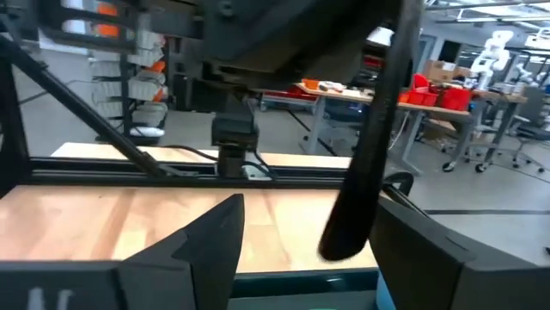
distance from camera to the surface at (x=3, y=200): 42 cm
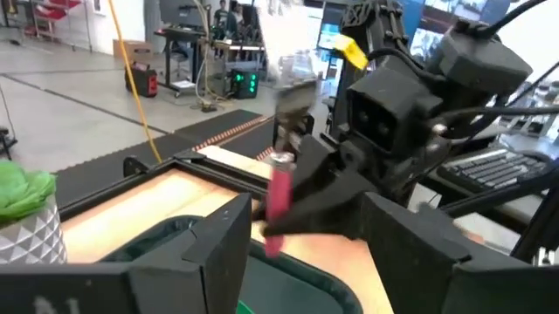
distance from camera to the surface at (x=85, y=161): 219 cm
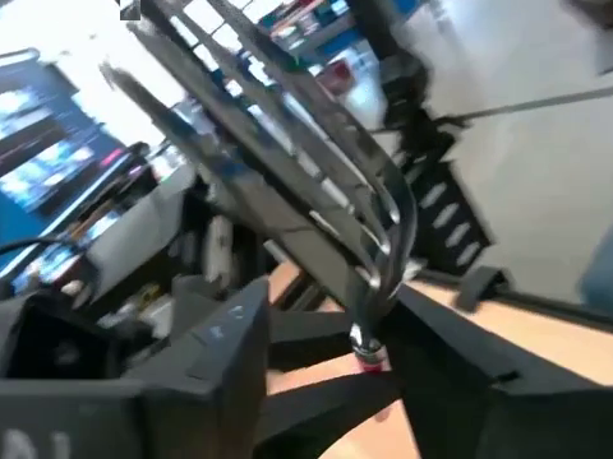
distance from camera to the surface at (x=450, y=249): 68 cm
